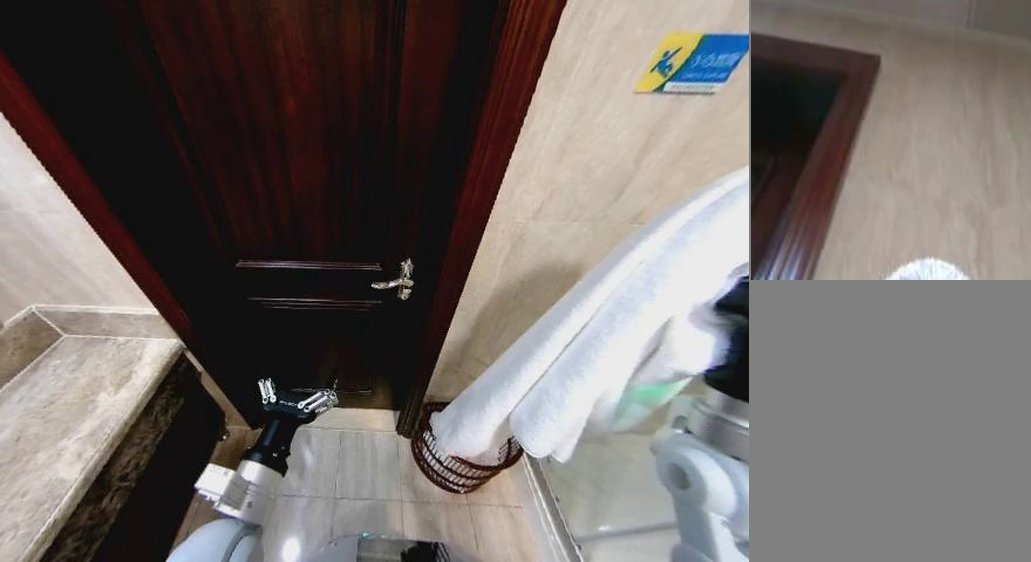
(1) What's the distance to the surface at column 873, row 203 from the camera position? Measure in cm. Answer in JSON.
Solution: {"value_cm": 72.5}
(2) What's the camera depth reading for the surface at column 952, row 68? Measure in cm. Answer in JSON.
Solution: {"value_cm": 110.5}
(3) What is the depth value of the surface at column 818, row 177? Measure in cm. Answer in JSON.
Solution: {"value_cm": 73.7}
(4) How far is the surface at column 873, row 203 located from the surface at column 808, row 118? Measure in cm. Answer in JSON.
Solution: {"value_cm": 37.2}
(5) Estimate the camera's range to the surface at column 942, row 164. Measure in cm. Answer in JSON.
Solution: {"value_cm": 81.9}
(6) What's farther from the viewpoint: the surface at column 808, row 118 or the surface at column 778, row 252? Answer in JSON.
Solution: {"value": "surface at column 808, row 118"}
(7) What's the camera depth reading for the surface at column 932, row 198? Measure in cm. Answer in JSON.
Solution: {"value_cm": 74.3}
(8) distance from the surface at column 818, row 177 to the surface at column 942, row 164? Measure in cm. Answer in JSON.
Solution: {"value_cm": 23.1}
